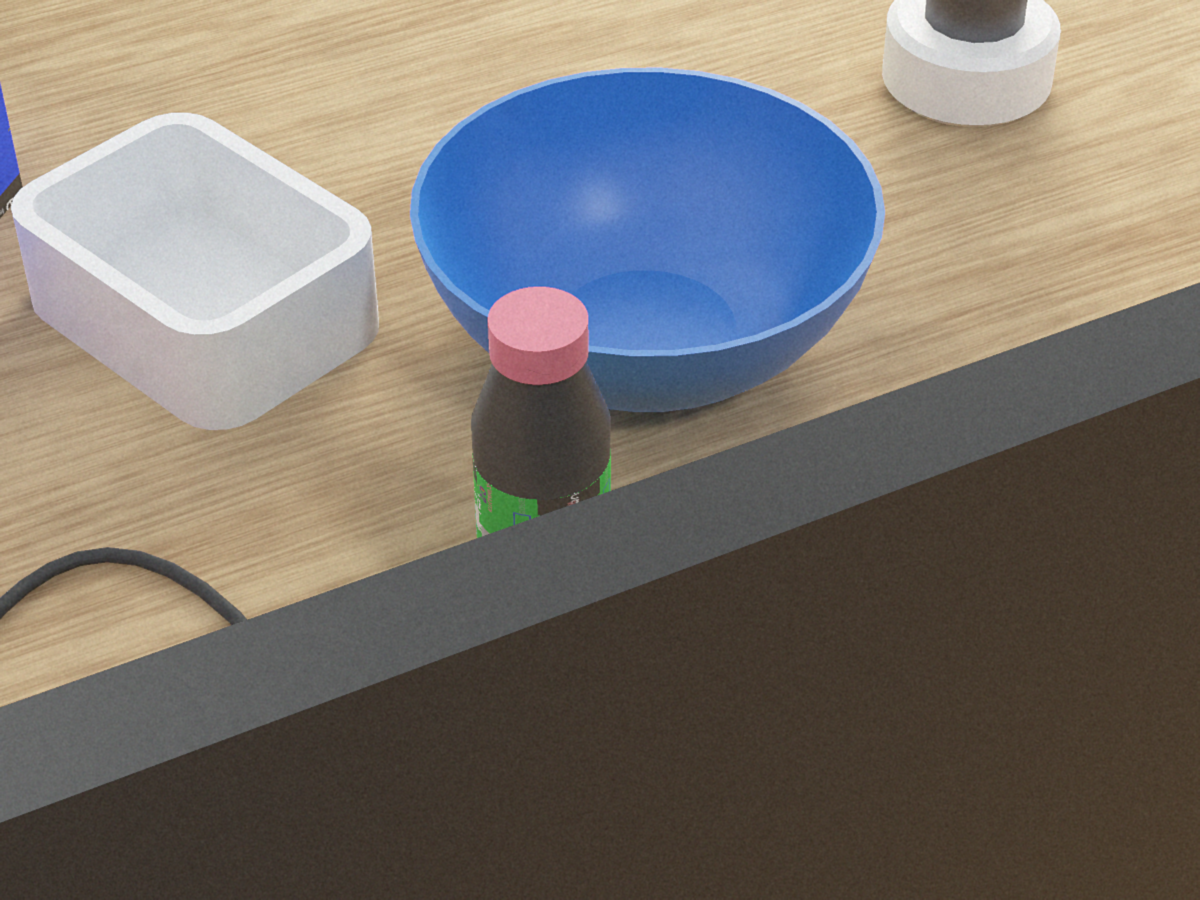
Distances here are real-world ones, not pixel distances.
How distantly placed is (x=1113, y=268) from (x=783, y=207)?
13.6 centimetres

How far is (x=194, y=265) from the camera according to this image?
925 mm

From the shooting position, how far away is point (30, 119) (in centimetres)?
100.4

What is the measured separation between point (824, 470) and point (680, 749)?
0.052m

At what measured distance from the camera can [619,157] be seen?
0.927 metres

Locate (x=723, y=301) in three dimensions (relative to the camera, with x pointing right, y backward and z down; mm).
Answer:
(48, -907, -58)

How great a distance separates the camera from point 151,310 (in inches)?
32.97

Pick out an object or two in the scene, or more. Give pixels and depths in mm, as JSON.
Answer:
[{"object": "tray", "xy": [203, 263], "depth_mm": 926}]

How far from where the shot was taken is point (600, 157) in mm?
926

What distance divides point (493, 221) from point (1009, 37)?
24.5 cm

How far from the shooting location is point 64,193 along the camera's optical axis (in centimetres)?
89.9

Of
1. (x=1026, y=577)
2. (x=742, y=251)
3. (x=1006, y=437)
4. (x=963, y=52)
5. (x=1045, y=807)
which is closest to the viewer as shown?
(x=1006, y=437)

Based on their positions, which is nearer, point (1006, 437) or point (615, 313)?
point (1006, 437)

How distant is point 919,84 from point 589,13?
16.5 cm

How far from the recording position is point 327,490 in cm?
83.6

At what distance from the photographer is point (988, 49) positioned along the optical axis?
97.9cm

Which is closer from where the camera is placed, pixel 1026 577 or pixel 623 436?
pixel 1026 577

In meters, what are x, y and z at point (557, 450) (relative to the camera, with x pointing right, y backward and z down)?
(-0.013, -0.706, 0.000)
